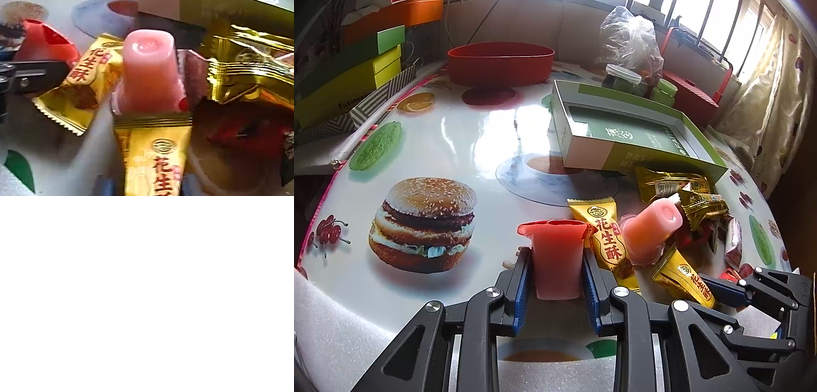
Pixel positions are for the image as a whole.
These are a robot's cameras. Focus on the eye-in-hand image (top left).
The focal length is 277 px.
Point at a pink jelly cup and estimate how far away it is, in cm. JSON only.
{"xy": [148, 71], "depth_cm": 12.9}
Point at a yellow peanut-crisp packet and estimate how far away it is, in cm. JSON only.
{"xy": [154, 188], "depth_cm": 11.1}
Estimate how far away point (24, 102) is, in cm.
17.3
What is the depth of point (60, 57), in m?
0.160
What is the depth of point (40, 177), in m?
0.139
